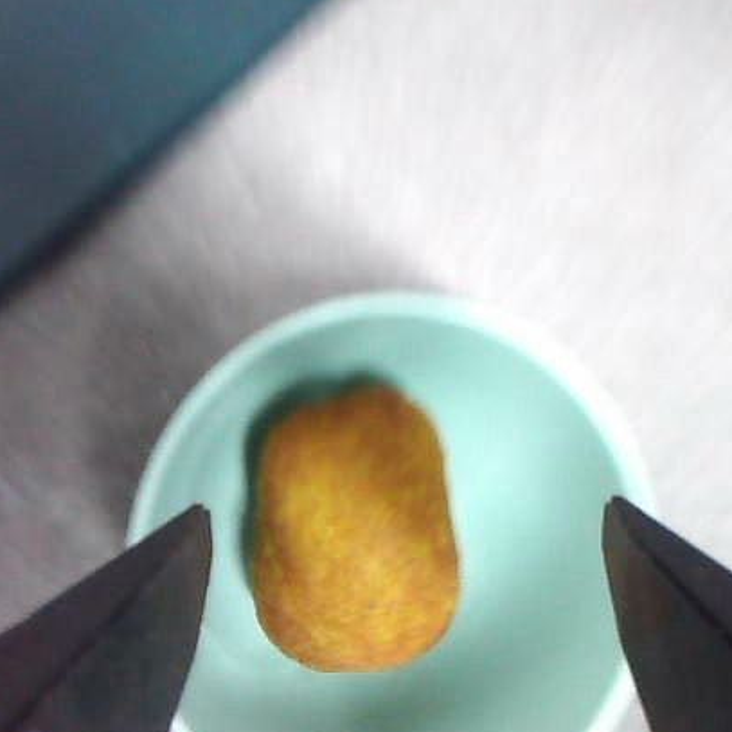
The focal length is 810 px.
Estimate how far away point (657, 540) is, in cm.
10.5
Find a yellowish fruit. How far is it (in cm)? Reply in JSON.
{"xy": [355, 524], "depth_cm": 19.5}
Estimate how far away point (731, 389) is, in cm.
26.7
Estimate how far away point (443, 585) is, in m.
0.204
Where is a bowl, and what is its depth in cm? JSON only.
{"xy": [542, 362], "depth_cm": 20.9}
